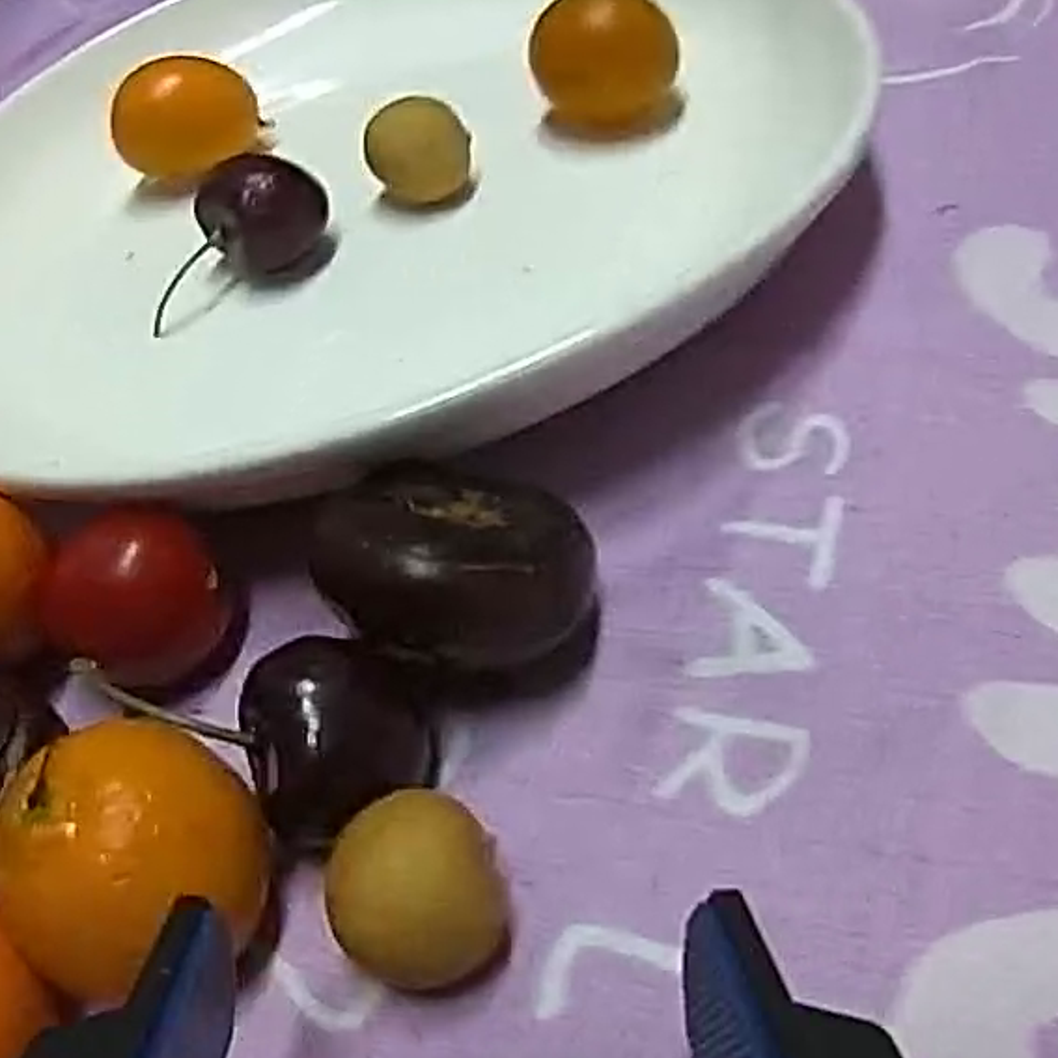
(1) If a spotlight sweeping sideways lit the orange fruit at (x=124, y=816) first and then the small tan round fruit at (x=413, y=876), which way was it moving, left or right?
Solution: right
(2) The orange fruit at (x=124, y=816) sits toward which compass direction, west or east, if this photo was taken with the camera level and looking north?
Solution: west
